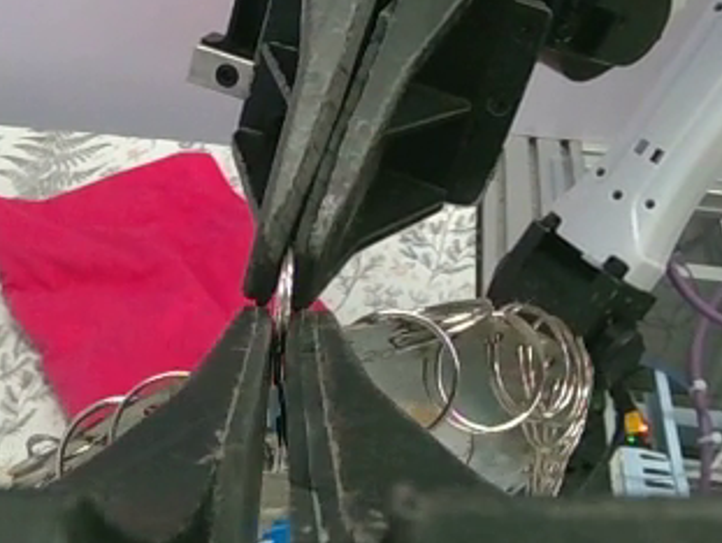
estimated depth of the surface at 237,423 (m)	0.094
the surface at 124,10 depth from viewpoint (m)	0.802
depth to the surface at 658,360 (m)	0.673
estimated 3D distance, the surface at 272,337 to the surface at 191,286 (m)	0.543
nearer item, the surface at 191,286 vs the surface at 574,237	surface at 574,237
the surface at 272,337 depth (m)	0.130
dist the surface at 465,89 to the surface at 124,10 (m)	0.677
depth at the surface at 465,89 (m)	0.202
